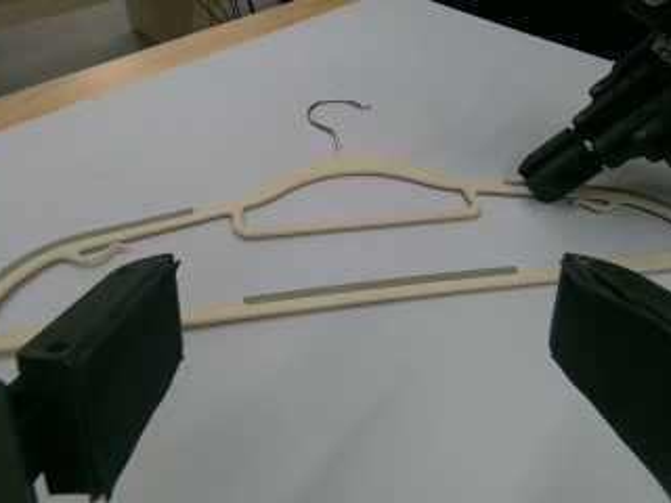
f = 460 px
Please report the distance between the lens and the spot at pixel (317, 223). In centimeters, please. Around 27.1 centimeters
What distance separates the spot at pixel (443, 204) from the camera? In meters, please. Around 0.292 meters
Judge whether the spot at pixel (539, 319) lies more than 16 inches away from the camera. Nope
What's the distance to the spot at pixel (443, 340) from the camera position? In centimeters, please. Around 22.4 centimeters
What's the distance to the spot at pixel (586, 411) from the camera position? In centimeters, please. Around 20.2 centimeters
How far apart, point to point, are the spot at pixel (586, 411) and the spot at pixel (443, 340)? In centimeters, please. Around 6.7 centimeters
